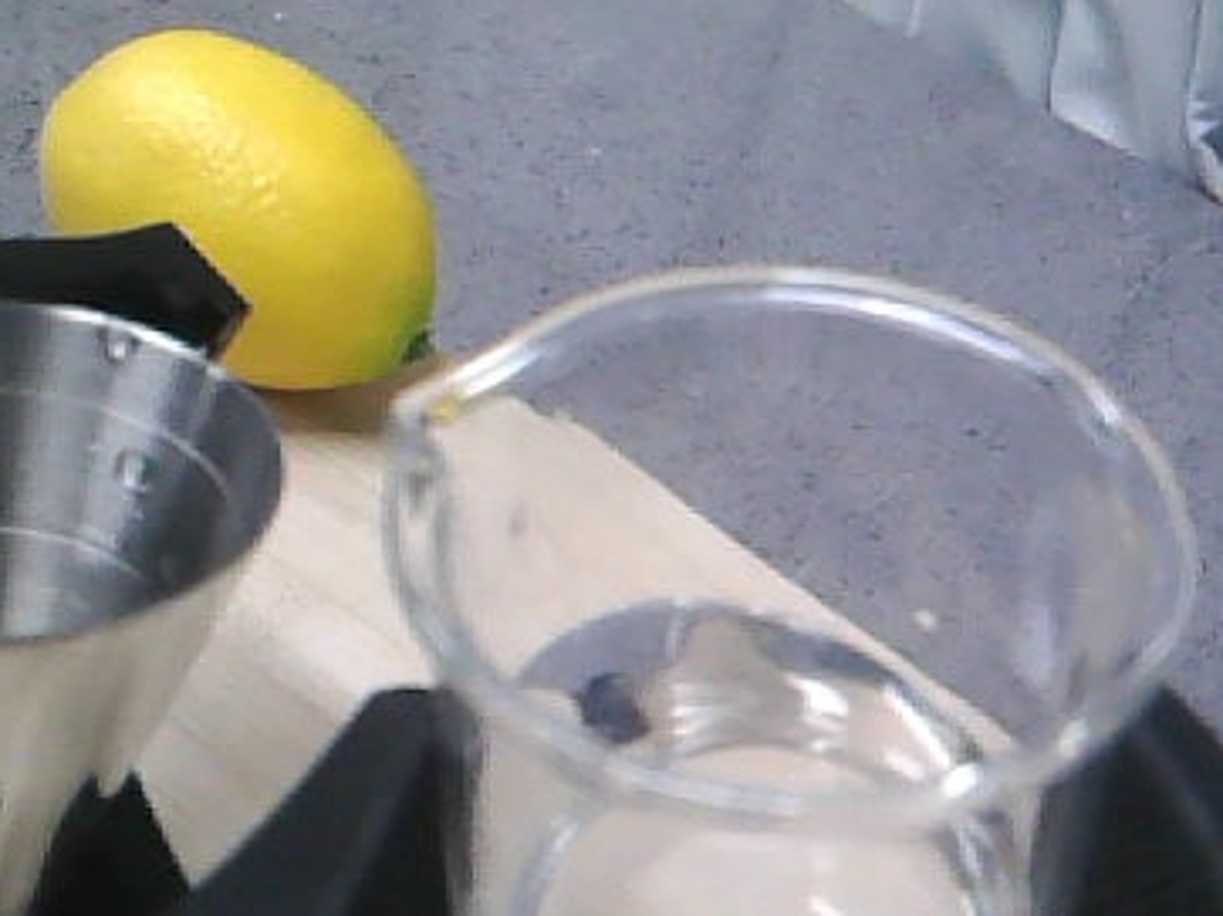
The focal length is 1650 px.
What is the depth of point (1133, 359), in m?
0.505
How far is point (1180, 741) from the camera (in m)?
0.104
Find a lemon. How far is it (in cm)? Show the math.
Location: (214, 136)
Edge pixels: (88, 70), (417, 335)
Apparent size = √((417 − 88)² + (335 − 70)²) = 422 px
Actual size ≈ 8.1 cm
Distance from the camera = focal length × actual size ÷ apparent size = 1650 × 8.1 ÷ 422 = 31.7 cm
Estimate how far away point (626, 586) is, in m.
0.144
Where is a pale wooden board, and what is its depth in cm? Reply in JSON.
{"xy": [312, 637], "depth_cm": 30.0}
